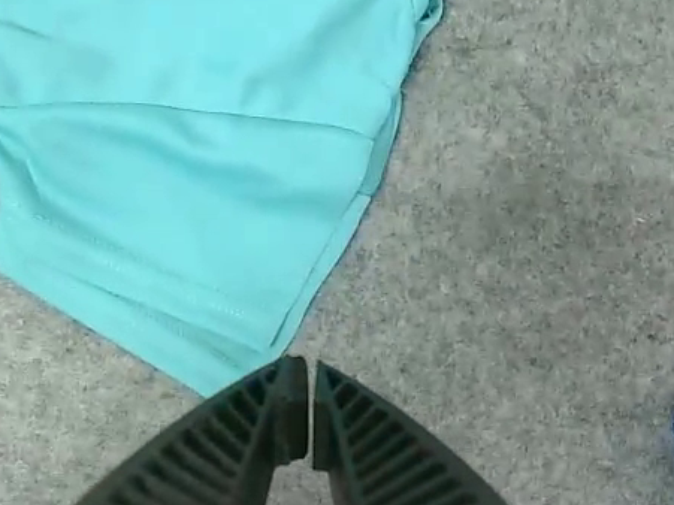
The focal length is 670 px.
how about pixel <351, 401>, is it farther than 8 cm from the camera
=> yes
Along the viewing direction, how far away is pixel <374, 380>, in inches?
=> 10.7 in
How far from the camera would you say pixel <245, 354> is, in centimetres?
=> 26.4 cm
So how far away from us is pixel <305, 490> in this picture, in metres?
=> 0.270 m
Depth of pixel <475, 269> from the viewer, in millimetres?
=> 275 mm
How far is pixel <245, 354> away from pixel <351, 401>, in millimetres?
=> 147 mm
